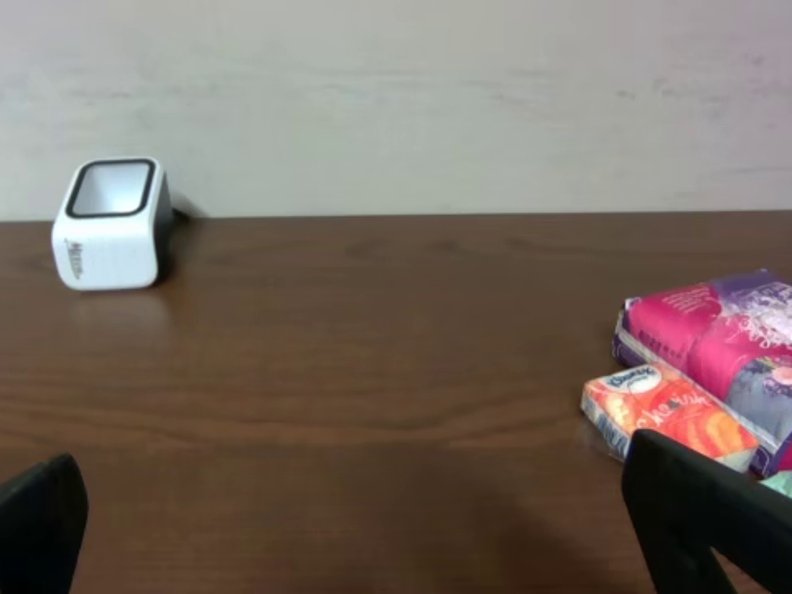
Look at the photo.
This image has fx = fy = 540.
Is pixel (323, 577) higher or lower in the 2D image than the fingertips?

Lower.

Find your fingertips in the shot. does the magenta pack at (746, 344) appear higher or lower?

Higher.

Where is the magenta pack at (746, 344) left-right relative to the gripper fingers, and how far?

Right by 23.2 cm.

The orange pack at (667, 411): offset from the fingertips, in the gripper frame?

Right by 18.4 cm, down by 11.4 cm, forward by 17.6 cm.

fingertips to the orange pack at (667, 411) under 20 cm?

No.

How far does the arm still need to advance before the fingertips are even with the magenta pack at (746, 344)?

Roughly 19.6 cm.

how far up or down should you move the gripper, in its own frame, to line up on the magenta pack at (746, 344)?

Down by 8.1 cm.

